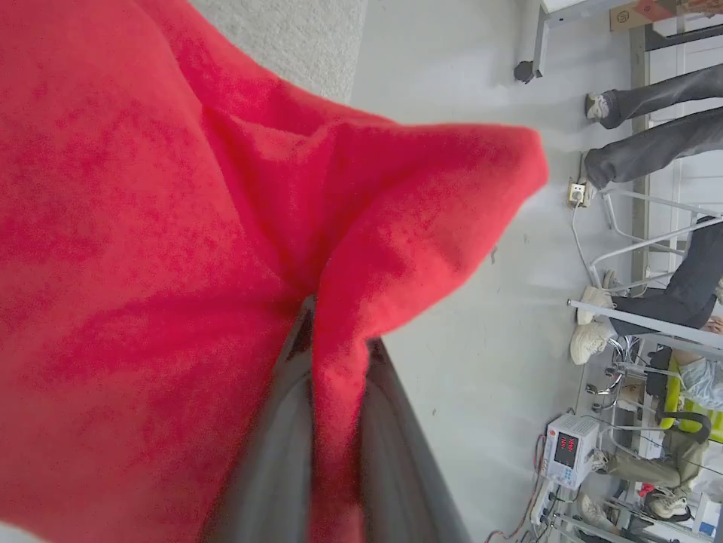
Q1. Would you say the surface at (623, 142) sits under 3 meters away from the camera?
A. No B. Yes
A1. B. Yes

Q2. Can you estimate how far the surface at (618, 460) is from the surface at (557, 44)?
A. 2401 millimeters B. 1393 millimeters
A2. A. 2401 millimeters

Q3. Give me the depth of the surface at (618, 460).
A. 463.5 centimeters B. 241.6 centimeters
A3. B. 241.6 centimeters

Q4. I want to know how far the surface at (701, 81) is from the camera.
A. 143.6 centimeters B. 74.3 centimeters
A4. A. 143.6 centimeters

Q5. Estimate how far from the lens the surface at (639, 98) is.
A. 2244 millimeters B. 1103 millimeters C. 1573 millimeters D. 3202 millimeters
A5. C. 1573 millimeters

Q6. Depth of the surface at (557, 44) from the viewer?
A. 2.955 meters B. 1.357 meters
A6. B. 1.357 meters

